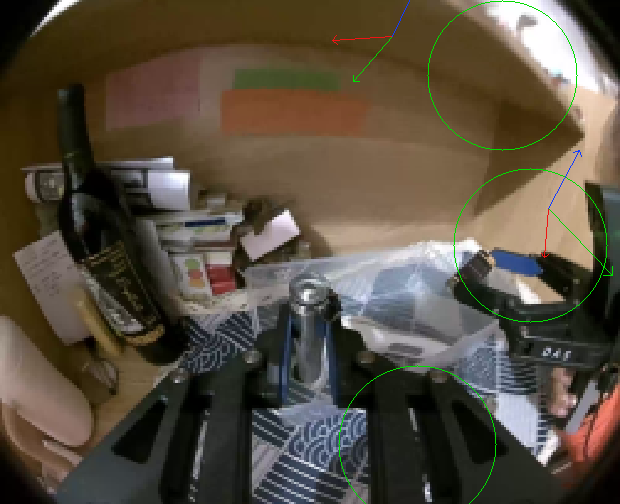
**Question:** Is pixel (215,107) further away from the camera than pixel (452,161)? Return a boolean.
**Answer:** False

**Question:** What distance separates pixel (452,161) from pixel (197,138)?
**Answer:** Around 42.7 centimetres.

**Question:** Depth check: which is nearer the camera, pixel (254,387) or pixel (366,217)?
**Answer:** Pixel (254,387).

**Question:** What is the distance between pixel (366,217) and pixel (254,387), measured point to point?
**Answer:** Around 36.3 centimetres.

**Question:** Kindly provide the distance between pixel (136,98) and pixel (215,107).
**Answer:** Around 11.6 centimetres.

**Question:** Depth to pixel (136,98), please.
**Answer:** Around 20.0 centimetres.

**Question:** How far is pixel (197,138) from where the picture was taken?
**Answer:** Around 26.1 centimetres.

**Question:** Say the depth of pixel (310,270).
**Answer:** Around 28.3 centimetres.

